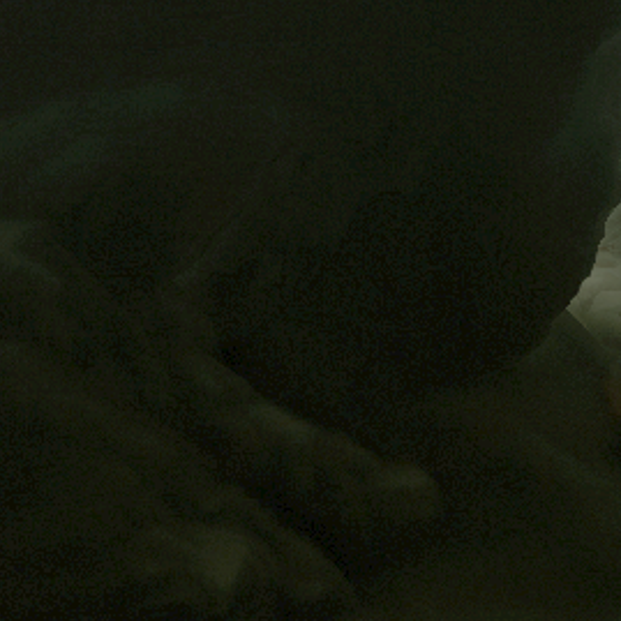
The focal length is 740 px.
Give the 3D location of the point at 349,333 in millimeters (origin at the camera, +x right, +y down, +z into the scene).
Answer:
(700, 308, 12057)

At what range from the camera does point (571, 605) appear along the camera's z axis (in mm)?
10440

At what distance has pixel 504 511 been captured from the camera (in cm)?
1133

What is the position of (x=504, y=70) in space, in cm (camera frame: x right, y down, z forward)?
(320, -395, 1141)

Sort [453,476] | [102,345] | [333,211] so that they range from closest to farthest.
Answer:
[102,345]
[453,476]
[333,211]

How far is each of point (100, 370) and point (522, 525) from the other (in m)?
6.29

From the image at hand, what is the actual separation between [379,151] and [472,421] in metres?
4.68

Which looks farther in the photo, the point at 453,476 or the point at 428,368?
the point at 428,368

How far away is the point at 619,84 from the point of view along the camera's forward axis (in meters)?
14.7

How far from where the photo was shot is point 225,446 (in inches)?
418

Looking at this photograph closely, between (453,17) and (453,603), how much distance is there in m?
8.87

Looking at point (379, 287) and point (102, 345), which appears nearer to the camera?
point (102, 345)

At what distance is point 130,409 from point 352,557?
3490mm

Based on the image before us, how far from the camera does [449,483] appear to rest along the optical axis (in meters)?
11.5

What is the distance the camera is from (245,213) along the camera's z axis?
12.1 meters

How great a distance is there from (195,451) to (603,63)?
1047 centimetres

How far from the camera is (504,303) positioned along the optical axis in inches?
469

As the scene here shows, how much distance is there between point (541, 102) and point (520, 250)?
8.12ft

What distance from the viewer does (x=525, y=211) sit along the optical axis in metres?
11.8

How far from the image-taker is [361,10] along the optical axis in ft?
41.1

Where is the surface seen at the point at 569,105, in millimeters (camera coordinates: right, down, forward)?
(4384, -3454, 11626)

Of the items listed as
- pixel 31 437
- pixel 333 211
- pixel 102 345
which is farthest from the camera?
pixel 333 211

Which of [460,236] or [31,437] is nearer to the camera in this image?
[31,437]
